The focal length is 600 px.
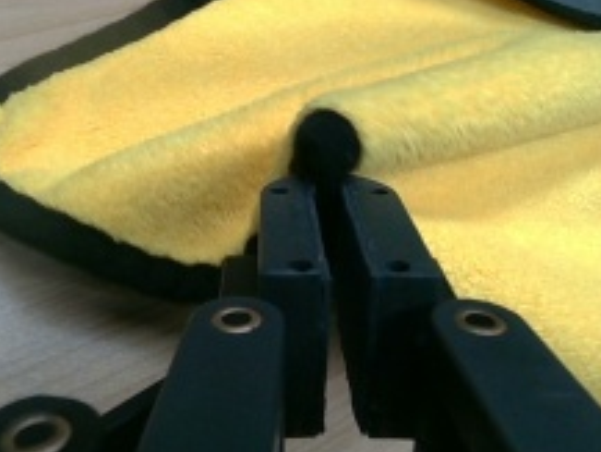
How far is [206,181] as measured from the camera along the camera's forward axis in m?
0.141

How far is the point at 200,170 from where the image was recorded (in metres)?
0.140

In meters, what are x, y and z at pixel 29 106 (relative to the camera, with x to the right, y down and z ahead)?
(-0.073, -0.032, 0.157)

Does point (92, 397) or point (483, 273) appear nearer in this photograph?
point (92, 397)

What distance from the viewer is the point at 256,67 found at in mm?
196

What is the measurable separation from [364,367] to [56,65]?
133 mm

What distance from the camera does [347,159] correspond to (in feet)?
0.445

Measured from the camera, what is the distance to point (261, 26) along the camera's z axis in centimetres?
20.3

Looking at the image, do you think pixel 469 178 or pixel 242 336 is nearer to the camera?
pixel 242 336

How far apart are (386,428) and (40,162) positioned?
0.109m

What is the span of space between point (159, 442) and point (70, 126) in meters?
0.127

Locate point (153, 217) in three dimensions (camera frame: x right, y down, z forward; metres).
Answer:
(-0.034, -0.002, 0.138)

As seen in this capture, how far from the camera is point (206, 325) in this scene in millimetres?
71

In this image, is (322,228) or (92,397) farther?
(92,397)

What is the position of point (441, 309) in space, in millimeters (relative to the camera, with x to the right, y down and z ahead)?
(17, 10, 75)

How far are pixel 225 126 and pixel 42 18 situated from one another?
0.079 meters

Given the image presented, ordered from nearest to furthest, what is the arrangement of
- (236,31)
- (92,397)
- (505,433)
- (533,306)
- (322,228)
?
(505,433)
(322,228)
(92,397)
(533,306)
(236,31)

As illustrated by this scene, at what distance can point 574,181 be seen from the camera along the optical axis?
8.65 inches

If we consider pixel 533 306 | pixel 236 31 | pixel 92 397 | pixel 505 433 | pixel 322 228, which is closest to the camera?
pixel 505 433

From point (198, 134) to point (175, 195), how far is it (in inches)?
0.74

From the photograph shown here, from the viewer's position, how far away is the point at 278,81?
0.198 metres

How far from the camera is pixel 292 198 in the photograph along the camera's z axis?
105 mm
